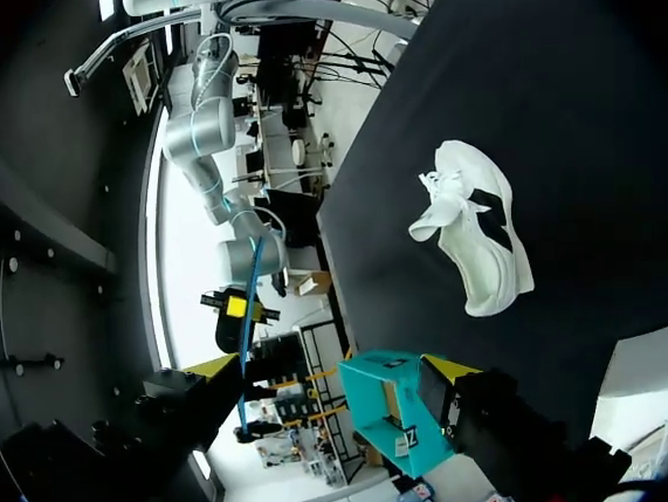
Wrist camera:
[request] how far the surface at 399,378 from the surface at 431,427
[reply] 6 inches
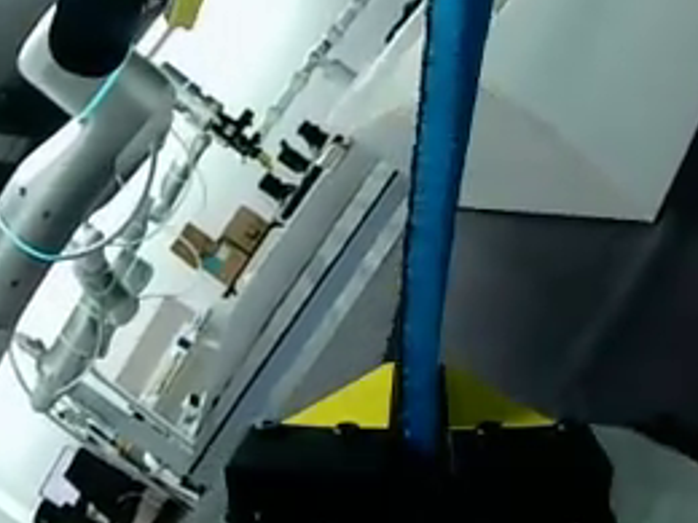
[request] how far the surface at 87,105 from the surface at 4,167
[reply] 187 inches
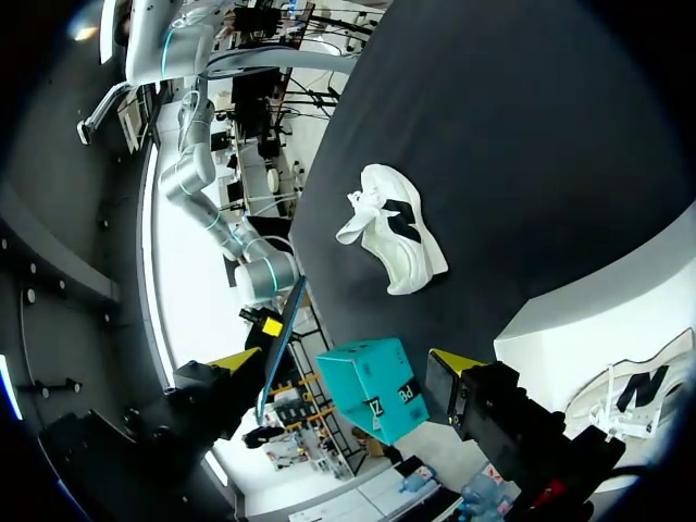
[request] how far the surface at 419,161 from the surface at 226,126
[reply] 206 inches
